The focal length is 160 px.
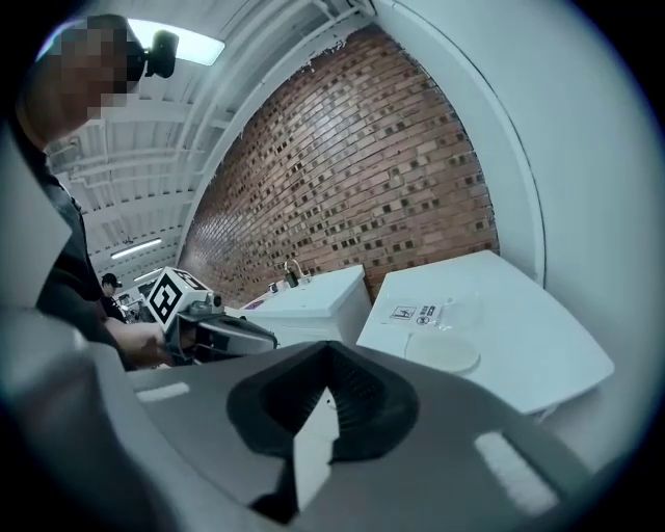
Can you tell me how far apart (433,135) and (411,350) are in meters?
0.982

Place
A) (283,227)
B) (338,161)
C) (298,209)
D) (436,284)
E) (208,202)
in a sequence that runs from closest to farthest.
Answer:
(436,284) → (338,161) → (298,209) → (283,227) → (208,202)

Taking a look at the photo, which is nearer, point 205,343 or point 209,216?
point 205,343

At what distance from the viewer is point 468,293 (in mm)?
434

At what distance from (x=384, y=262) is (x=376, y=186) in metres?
0.469

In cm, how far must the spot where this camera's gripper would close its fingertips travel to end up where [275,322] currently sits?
98.5

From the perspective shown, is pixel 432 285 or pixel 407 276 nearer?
pixel 432 285

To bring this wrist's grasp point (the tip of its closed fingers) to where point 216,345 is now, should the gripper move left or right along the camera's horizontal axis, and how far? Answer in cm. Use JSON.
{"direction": "left", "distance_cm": 14.1}

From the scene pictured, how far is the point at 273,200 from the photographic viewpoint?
1.253 m

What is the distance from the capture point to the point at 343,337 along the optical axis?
2.404 feet

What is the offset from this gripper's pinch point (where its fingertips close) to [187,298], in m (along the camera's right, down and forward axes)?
(-0.191, -0.006, 0.061)

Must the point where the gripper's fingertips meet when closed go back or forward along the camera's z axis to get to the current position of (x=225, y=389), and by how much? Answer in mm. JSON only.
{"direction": "back", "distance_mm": 63}

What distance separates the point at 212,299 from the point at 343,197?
0.936 meters

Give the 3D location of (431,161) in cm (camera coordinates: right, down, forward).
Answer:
(52.1, -53.8, 65.7)

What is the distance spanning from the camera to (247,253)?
171.4cm

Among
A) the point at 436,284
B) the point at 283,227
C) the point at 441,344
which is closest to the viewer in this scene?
the point at 441,344

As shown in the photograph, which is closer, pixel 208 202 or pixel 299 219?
pixel 299 219

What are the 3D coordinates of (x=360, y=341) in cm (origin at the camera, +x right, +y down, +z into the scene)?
(8.7, 24.1, 45.8)

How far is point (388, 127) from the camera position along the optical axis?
27.00 inches

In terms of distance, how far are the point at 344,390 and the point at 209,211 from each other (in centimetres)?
276.4

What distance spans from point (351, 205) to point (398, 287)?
0.578m

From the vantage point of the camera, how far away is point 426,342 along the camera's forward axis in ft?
1.124

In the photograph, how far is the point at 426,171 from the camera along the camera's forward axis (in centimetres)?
69.1

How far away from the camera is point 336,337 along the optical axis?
2.426ft

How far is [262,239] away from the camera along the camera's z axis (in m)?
1.498

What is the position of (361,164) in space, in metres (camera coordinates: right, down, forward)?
(0.171, -0.593, 0.838)

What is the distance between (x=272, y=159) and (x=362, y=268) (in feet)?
3.721
